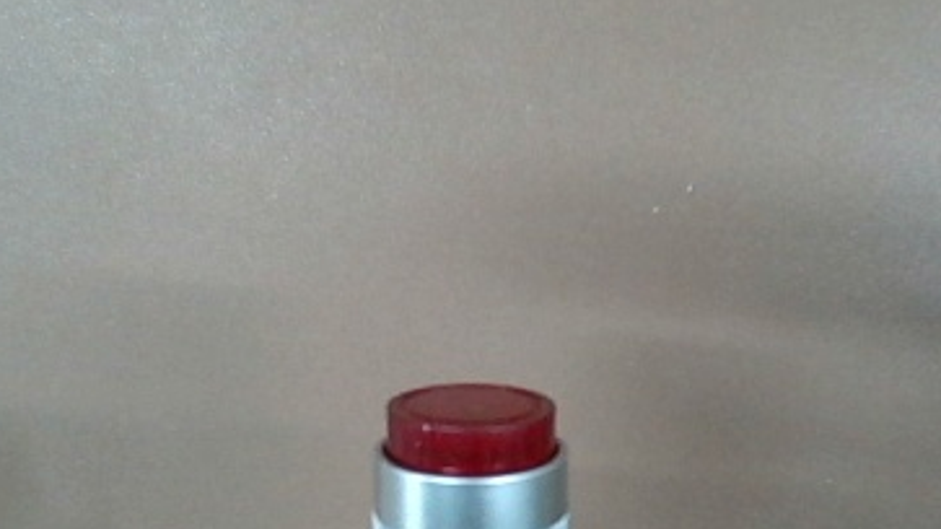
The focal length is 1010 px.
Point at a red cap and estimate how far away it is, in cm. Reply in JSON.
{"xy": [449, 429], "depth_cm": 13.2}
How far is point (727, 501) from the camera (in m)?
0.269
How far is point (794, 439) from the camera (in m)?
0.265
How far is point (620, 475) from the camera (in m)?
0.266
